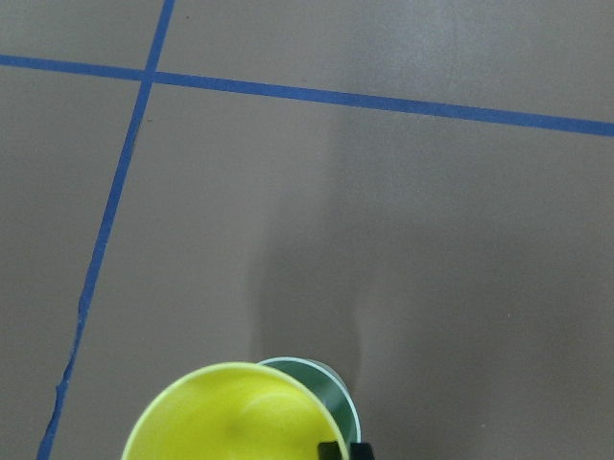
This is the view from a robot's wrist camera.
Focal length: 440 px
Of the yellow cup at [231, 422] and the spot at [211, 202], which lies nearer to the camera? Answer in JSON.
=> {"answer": "yellow cup at [231, 422]"}
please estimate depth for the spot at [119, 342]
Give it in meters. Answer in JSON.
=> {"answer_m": 0.336}
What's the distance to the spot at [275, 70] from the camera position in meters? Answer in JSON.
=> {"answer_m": 0.357}
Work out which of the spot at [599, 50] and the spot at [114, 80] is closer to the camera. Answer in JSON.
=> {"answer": "spot at [599, 50]"}
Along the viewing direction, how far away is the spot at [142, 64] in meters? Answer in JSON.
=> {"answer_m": 0.375}
